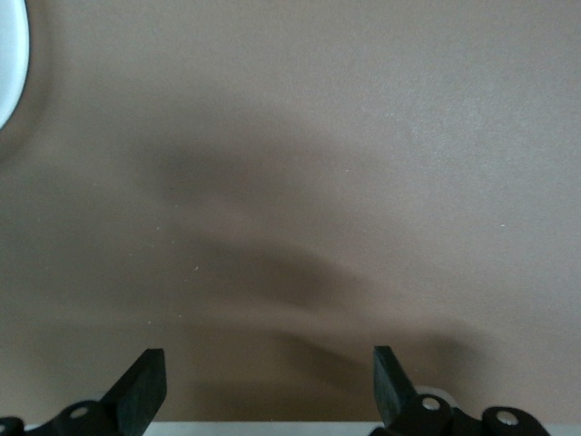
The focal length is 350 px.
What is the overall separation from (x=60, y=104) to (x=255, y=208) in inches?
4.87

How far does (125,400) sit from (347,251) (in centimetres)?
12.7

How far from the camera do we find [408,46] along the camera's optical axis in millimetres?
171

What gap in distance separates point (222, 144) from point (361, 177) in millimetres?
77

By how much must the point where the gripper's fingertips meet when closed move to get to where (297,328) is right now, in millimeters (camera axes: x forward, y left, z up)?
(50, -13, -3)

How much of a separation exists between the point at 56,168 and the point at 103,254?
0.057 metres

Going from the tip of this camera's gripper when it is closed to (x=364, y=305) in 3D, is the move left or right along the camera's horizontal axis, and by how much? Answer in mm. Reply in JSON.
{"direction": "right", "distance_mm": 52}

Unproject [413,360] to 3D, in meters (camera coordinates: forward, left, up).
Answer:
(0.212, -0.073, -0.084)

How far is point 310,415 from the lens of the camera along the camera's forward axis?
229 mm

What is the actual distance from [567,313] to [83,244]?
0.286m

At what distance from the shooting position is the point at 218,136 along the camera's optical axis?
19.1 cm

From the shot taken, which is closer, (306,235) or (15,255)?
(306,235)

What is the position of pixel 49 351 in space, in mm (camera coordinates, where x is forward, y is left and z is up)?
(238, 166, -88)

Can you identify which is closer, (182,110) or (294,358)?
(182,110)

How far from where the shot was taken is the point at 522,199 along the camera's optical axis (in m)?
0.183

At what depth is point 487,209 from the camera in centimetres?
18.6

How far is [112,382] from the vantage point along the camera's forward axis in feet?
0.782

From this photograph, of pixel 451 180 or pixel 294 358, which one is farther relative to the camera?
pixel 294 358

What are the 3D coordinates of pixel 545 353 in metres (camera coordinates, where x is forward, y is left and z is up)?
(0.203, -0.146, -0.077)

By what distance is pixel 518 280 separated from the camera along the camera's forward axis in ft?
0.635

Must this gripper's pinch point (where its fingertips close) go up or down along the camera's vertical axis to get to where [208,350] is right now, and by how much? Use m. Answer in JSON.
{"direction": "down", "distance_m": 0.020}

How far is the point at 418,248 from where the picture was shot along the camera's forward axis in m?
0.195

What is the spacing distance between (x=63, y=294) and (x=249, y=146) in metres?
0.157

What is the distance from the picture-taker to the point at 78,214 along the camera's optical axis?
0.211m

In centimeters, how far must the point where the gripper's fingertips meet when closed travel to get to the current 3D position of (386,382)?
5.8
